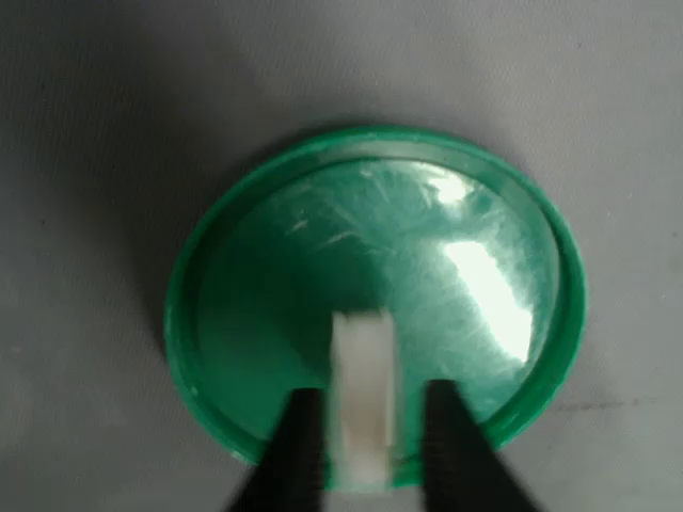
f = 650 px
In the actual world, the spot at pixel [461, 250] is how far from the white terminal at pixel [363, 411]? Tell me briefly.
Just about 3.6 centimetres.
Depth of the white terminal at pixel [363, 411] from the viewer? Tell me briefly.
Estimated at 11.5 centimetres.
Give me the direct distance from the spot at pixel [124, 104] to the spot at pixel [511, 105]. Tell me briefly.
Straight line: 6.8 centimetres.
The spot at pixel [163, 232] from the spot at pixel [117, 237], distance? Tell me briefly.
Around 0.9 centimetres, point to point.
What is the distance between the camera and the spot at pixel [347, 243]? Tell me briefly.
It's 12.4 centimetres away.
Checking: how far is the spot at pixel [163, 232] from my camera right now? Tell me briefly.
Looks like 12.3 centimetres.
